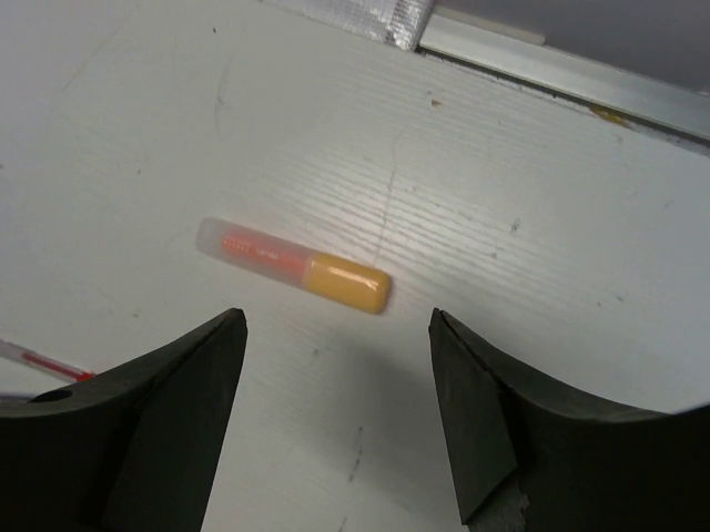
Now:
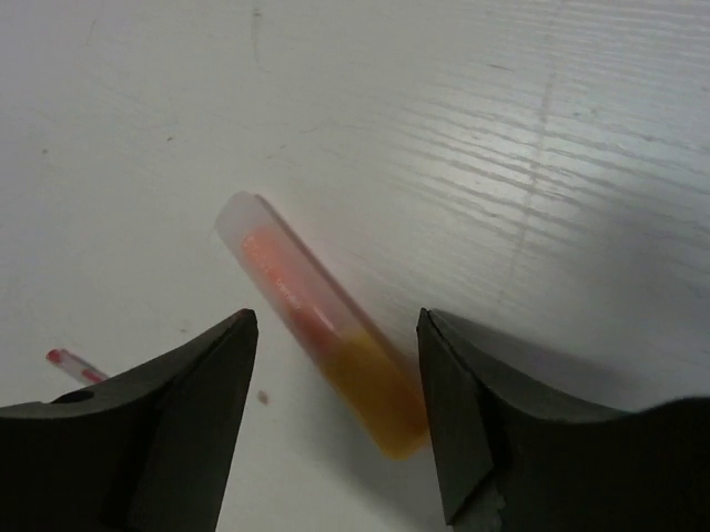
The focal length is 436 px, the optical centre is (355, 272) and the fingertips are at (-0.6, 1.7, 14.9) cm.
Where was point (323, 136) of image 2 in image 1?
[262, 184]
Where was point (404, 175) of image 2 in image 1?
[313, 213]
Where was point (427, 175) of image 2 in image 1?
[327, 214]
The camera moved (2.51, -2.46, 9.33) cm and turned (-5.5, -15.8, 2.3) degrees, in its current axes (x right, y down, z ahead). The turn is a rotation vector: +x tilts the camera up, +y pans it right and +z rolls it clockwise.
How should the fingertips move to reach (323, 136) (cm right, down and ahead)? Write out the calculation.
In image 1: (262, 184)
Lens distortion: small
Corrected for the turn = (262, 184) rotated by (5.5, 15.8, -2.3) degrees = (379, 143)
Parallax in x = 379 − 323 = 56 px
Pixels from centre = 379 − 355 = 24 px
Depth = (focal length × move right − pixels from centre × move ahead) / parallax = (436 × 2.51 − 24 × 9.33) / 56 = (1094.36 − 223.92) / 56 = 870.44 / 56 = 15.5 cm
Right of the camera = (x − centre x) × depth / focal length = (323 − 355) × 15.5 / 436 = -1.1 cm
Down from the camera = (y − centre y) × depth / focal length = (136 − 272) × 15.5 / 436 = -4.8 cm
From the fingertips = (right, down, depth) − fingertips = (-1.1, -4.8, 15.5) − (-0.6, 1.7, 14.9) = (-0.5, -6.5, 0.6) cm
Is that point where the fingertips would close? no
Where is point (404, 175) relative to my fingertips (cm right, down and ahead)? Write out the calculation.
In image 1: (313, 213)
Lens distortion: small
Corrected for the turn = (313, 213) rotated by (5.5, 15.8, -2.3) degrees = (431, 168)
Parallax in x = 431 − 404 = 27 px
Pixels from centre = 431 − 355 = 76 px
Depth = (focal length × move right − pixels from centre × move ahead) / parallax = (436 × 2.51 − 76 × 9.33) / 27 = (1094.36 − 709.08) / 27 = 385.28 / 27 = 14.3 cm
Right of the camera = (x − centre x) × depth / focal length = (404 − 355) × 14.3 / 436 = 1.6 cm
Down from the camera = (y − centre y) × depth / focal length = (175 − 272) × 14.3 / 436 = -3.2 cm
From the fingertips = (right, down, depth) − fingertips = (1.6, -3.2, 14.3) − (-0.6, 1.7, 14.9) = (2.2, -4.9, -0.6) cm
Is that point where the fingertips would close? no
